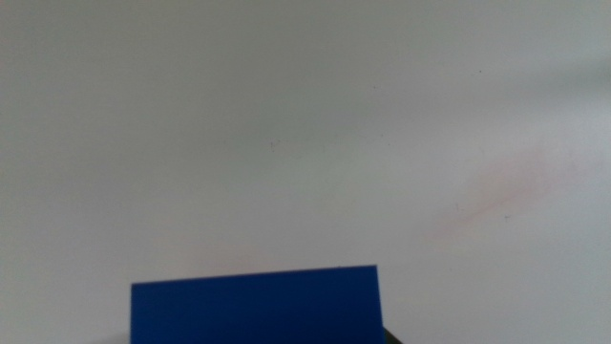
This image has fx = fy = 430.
(1) I'd like the distance from the camera to the spot at (406, 194).
Solution: I'd say 22.7 cm.
(2) What is the direct line distance between the spot at (360, 150) and the spot at (579, 68)?
Solution: Around 12.6 cm, point to point.
(3) Find the depth of the spot at (376, 119).
Solution: The camera is 22.9 cm from the spot at (376, 119).
(4) If I'm looking through this camera, how far away is the spot at (579, 68)?
Solution: 23.3 cm or so.
(5) Find the distance between the spot at (206, 190) and the camera.
Solution: The spot at (206, 190) sits about 22.4 cm away.
(6) How far is the spot at (144, 253) from me, looking through this camera?
Solution: Around 22.2 cm.
(7) Between the spot at (392, 33) and the spot at (376, 119), what's the distance?
Solution: Around 4.8 cm.
